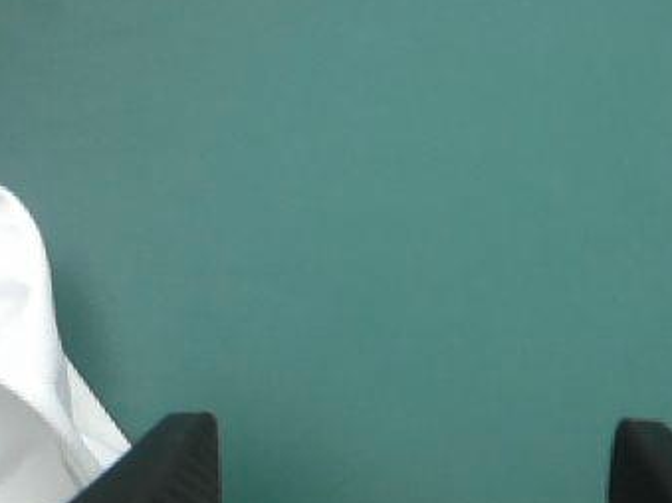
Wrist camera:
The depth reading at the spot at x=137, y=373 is 34.8 cm.
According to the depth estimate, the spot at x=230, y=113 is 37.4 cm from the camera.
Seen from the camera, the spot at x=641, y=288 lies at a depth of 37.3 cm.
